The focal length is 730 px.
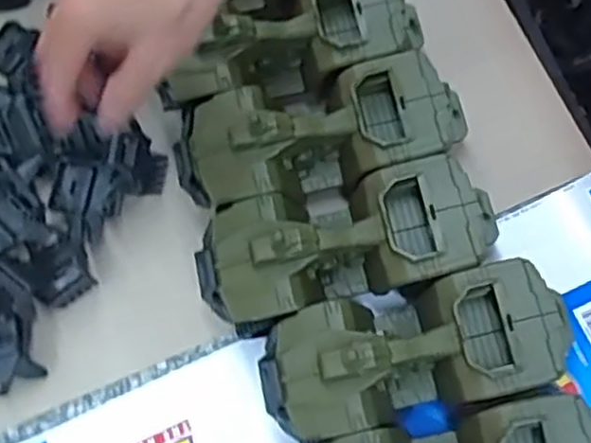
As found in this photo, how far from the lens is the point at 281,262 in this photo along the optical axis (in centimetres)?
45.9

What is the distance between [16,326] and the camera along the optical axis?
51.8cm

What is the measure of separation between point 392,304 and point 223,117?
0.170 meters

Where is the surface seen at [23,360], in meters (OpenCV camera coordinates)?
(-0.180, 0.092, 0.517)

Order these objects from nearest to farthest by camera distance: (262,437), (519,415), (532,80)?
(519,415) < (262,437) < (532,80)

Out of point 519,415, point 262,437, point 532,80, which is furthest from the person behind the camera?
point 532,80

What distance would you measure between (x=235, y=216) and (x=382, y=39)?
0.522ft

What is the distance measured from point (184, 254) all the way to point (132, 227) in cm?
4.3

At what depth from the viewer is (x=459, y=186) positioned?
46.2 centimetres

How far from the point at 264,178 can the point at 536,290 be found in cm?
18.6

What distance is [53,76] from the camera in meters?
0.406

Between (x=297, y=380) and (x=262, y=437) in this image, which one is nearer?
(x=297, y=380)

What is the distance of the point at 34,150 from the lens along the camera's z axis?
0.553 meters

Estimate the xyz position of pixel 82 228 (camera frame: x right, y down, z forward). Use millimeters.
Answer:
(-150, 4, 543)

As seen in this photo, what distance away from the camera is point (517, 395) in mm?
424

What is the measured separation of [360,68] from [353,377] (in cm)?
20.8

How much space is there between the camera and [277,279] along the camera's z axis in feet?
1.505

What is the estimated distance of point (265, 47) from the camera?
20.44 inches

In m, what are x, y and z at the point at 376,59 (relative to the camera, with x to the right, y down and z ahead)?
(0.056, -0.112, 0.497)

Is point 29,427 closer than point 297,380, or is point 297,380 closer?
point 297,380

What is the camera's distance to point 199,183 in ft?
1.631

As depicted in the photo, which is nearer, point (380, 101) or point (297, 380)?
point (297, 380)

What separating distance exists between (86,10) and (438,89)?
0.225m
